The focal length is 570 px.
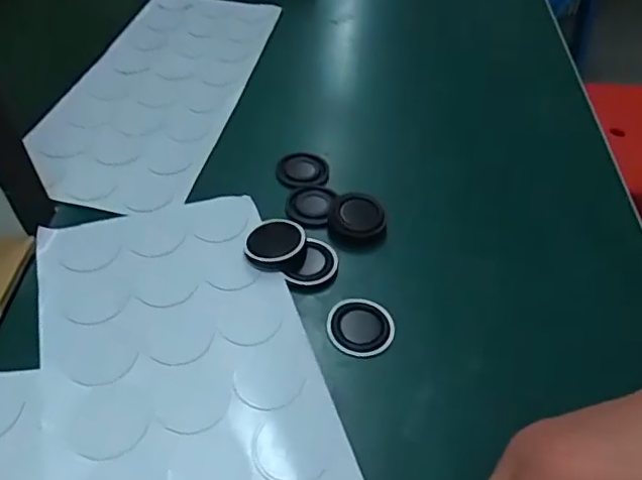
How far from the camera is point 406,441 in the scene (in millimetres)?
284

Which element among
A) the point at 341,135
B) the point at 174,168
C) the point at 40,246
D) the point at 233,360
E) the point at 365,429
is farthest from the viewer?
the point at 341,135

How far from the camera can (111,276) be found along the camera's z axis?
34.9cm

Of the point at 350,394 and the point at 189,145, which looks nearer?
the point at 350,394

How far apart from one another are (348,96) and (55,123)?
1.335 feet

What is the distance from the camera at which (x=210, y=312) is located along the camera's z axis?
337mm

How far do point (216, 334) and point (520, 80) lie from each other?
606mm

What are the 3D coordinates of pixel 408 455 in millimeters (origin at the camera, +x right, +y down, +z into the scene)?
(42, 105, 277)

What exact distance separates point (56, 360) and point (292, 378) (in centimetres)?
12.8

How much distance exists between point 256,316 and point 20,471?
0.139m

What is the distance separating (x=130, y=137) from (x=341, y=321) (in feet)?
0.774

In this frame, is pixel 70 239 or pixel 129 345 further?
pixel 70 239

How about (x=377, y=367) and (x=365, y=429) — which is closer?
(x=365, y=429)

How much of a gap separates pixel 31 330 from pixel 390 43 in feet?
1.937

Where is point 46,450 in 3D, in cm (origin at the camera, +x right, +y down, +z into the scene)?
(-13.2, 10.1, 27.4)

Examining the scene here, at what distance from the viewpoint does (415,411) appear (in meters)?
0.299

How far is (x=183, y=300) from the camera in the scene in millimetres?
343

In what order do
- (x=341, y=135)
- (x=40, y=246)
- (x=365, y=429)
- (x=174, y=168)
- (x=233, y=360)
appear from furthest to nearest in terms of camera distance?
(x=341, y=135) > (x=174, y=168) > (x=40, y=246) > (x=233, y=360) > (x=365, y=429)

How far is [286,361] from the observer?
0.315 metres

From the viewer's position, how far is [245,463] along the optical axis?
0.274m

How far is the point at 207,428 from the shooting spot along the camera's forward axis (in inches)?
11.25

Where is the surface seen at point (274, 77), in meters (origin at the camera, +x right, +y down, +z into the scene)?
(-0.055, -0.190, 0.665)

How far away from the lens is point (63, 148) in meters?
0.430
